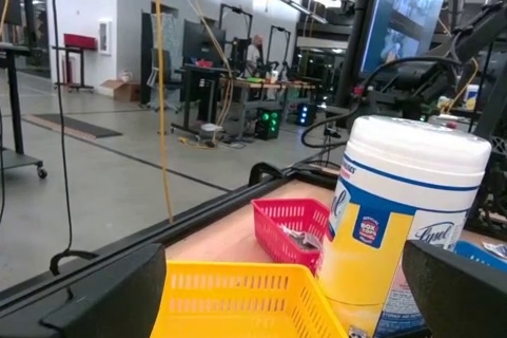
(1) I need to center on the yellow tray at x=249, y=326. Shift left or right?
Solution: Left, as far as I can tell.
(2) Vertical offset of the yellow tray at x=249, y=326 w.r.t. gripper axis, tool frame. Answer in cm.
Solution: Estimate: 17.6 cm down.
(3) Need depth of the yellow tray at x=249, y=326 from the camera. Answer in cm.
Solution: Depth: 32.7 cm.
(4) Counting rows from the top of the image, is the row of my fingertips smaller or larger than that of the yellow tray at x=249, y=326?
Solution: The row number is smaller for the fingertips.
